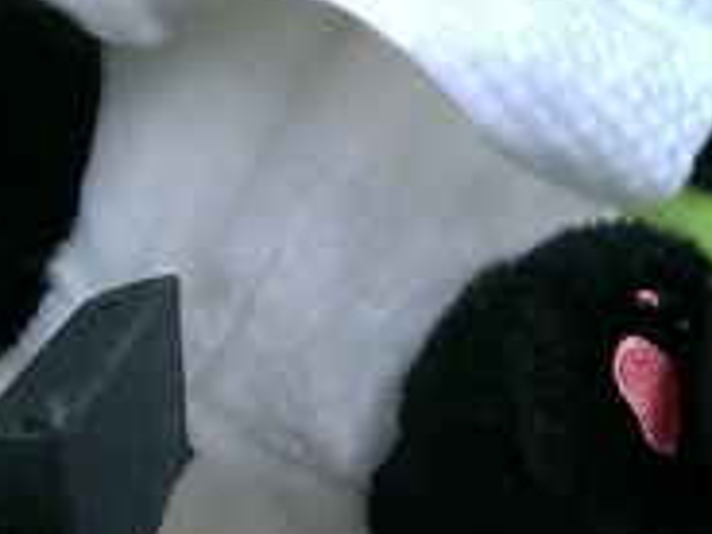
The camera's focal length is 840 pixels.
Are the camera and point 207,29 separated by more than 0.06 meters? Yes
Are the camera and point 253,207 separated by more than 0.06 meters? Yes
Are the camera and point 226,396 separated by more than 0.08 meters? Yes
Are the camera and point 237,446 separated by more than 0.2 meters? No
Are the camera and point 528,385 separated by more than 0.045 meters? Yes
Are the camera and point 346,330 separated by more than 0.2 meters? No
